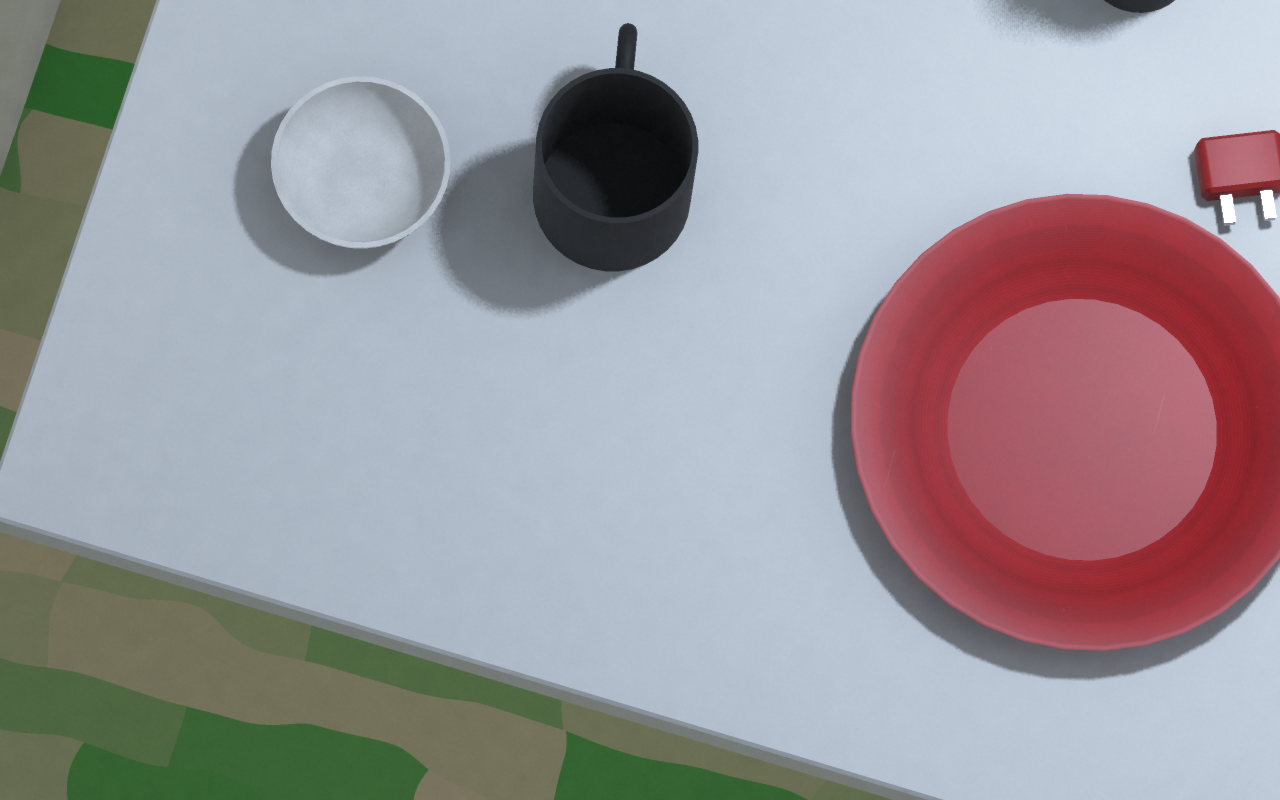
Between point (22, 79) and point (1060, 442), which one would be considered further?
point (22, 79)

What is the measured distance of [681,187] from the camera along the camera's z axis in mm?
2978

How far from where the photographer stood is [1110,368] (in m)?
3.05

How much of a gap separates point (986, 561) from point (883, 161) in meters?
0.23

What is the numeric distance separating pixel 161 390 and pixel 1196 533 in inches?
21.81

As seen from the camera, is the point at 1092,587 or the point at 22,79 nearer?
the point at 1092,587

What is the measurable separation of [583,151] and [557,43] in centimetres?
6.4

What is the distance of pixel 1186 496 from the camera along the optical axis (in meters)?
3.04

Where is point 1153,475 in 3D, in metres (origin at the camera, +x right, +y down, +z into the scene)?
(0.273, 0.040, 3.037)

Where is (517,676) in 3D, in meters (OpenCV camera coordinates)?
(-0.064, 0.145, 3.003)

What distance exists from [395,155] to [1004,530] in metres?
0.38

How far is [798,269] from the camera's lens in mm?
3063

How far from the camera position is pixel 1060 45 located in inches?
122.09

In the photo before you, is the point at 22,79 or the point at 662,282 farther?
the point at 22,79

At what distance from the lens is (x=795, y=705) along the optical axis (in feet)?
9.85

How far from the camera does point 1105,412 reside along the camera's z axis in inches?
119.88

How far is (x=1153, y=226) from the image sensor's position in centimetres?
305.6
